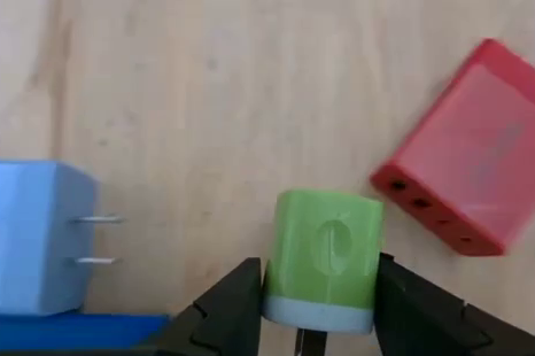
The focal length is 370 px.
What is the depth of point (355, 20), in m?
0.145
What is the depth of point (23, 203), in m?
0.106
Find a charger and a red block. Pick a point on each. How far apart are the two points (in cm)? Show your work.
Charger: at (2, 219), depth ≈ 10.4 cm
Red block: at (472, 171), depth ≈ 11.0 cm
Difference across the image ≈ 13.7 cm
Depth difference = 11.0 - 10.4 = 0.6 cm
Distance = √(difference across the image² + depth difference²) = √(13.7² + 0.6²) = 13.7 cm
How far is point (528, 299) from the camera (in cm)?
13.0
